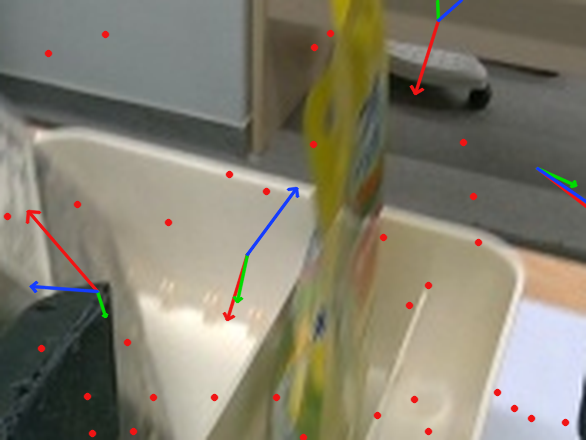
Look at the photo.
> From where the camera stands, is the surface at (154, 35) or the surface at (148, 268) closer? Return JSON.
{"result": "surface at (148, 268)"}
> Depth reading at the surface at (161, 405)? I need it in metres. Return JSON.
{"result_m": 0.273}
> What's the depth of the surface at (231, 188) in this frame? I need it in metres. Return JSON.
{"result_m": 0.334}
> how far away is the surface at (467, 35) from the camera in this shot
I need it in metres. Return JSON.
{"result_m": 1.379}
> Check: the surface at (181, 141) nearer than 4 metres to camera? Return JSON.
{"result": true}
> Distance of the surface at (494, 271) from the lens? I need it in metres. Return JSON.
{"result_m": 0.296}
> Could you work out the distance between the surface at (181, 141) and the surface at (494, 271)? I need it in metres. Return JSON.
{"result_m": 1.412}
